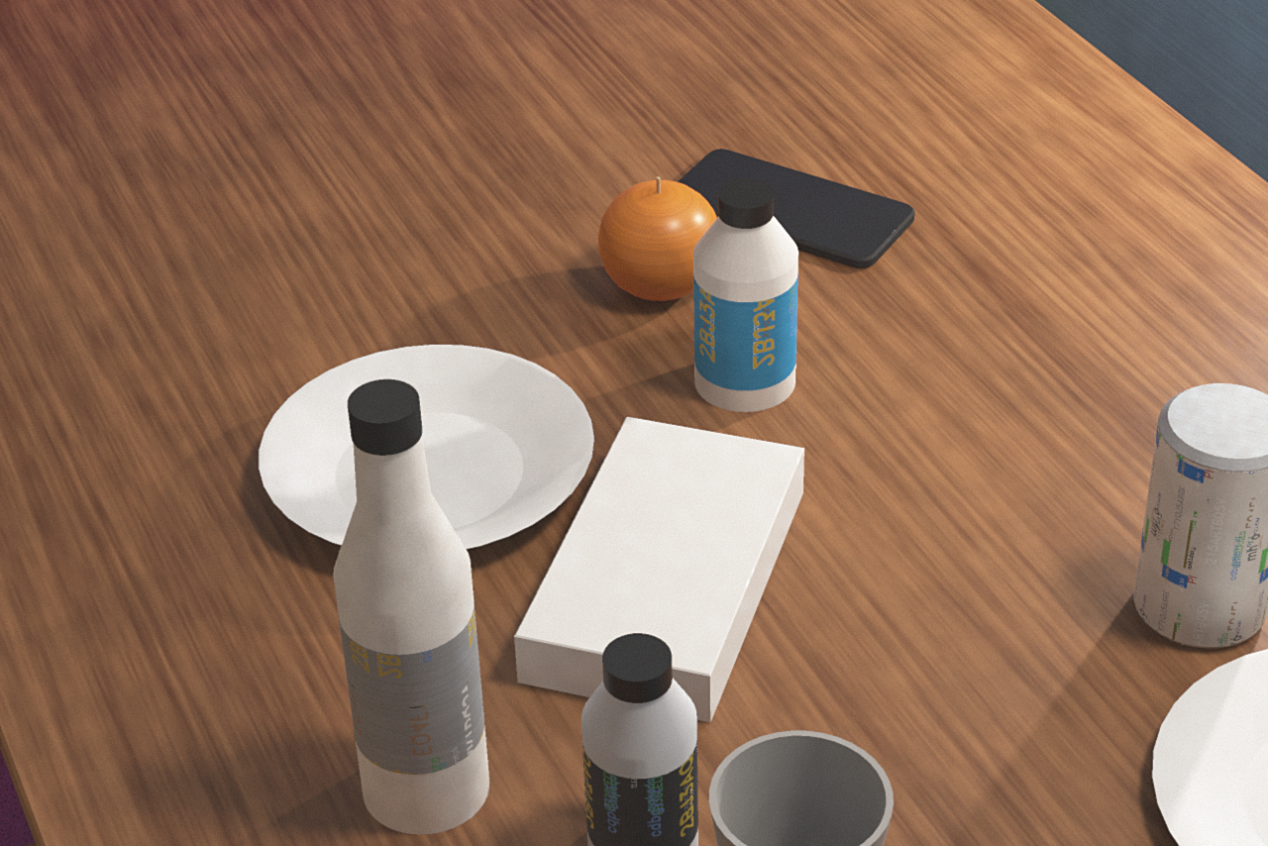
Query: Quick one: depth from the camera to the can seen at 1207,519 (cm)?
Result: 115.3cm
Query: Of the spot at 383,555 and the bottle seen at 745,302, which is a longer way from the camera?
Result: the bottle seen at 745,302
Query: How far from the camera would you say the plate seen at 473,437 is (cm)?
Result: 134.8cm
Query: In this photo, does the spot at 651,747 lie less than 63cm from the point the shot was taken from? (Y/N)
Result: N
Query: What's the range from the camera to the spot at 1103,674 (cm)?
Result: 119.6cm
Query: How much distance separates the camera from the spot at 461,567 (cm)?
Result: 105.2cm
